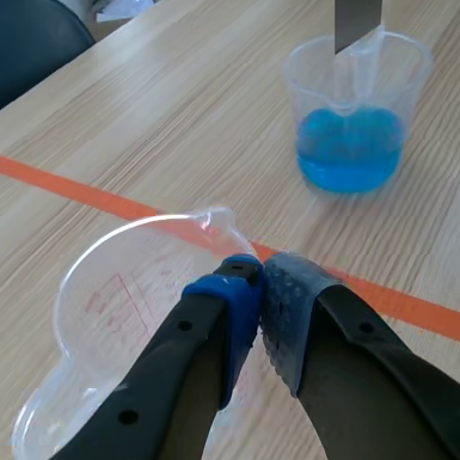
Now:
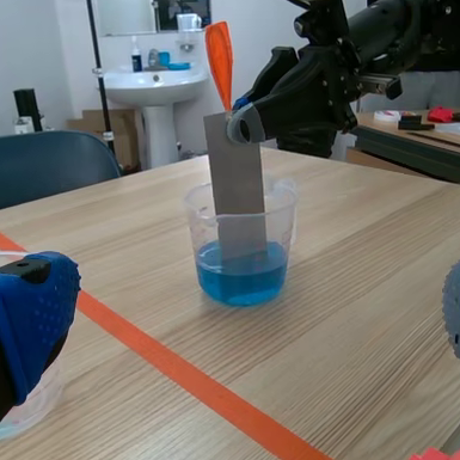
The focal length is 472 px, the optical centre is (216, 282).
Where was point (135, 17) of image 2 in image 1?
out of view
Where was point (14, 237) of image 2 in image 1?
[29, 160]
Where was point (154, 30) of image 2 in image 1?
out of view
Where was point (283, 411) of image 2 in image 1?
out of view
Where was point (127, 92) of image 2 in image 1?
out of view
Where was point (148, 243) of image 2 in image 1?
[198, 130]
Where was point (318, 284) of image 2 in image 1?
[424, 144]
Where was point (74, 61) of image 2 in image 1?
out of view
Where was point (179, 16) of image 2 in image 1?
out of view
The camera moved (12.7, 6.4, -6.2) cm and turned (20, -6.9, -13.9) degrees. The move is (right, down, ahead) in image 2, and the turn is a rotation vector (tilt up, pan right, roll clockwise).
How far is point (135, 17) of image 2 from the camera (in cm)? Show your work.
Match in image 1: out of view, so can't triangulate
Depth: about 261.3 cm
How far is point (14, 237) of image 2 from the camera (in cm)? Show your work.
Match in image 1: (29, 160)
Lens distortion: small
Corrected for the turn = (29, 160) rotated by (-20, 6.9, 13.9) degrees = (111, 296)
Parallax in x = 111 - 14 = 97 px
Pixels from centre = 111 - 216 = -105 px
Depth = (focal length * move right - pixels from centre * move ahead) / parallax = (472 * 12.7 - (-105) * (-6.2)) / 97 = (5994.4 - 651) / 97 = 5343.4 / 97 = 55.1 cm
